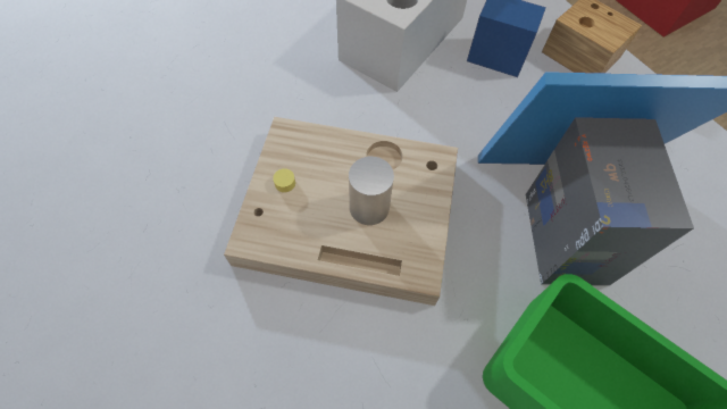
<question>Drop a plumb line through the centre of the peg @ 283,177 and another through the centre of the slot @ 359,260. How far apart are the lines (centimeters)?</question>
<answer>8.9</answer>
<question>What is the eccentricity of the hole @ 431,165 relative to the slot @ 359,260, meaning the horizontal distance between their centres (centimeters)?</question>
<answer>10.3</answer>
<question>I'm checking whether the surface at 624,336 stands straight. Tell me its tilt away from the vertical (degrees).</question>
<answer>0</answer>
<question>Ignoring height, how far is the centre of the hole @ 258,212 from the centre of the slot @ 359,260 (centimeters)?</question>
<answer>8.8</answer>
